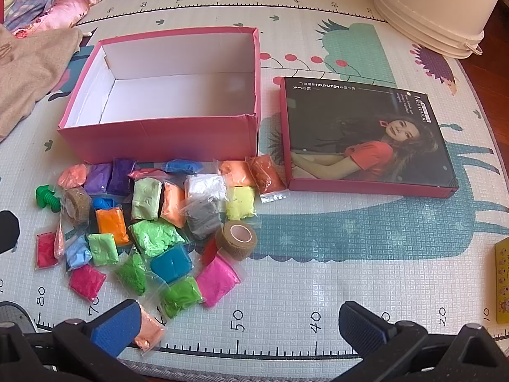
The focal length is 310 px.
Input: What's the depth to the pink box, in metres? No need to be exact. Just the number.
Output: 0.52
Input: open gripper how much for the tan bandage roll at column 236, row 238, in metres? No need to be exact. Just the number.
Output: 0.05
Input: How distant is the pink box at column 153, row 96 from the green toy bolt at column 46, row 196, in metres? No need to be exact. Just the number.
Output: 0.26
